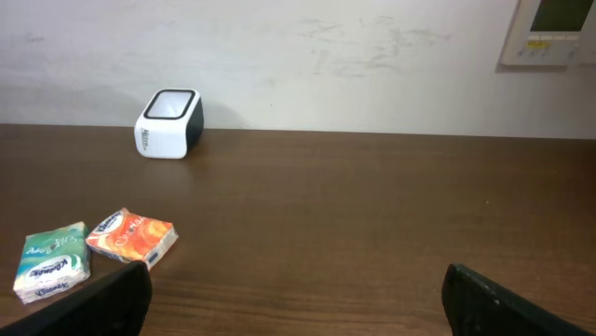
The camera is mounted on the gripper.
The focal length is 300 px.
Question: gripper goes 80 mm forward, fingertips past the orange packet at pixel (131, 237)? True or false?
Answer: False.

Question: So in this frame, is the gripper off to the left or the right of the green packet at pixel (54, 258)?
Answer: Right.

Question: Would a 200 mm advance of the gripper leave its fingertips short of the spot where they're even with the green packet at pixel (54, 258)? True or false?
Answer: False.

Question: Does the orange packet at pixel (131, 237) need moving right or left to be centred horizontally in the frame?
Answer: Right.

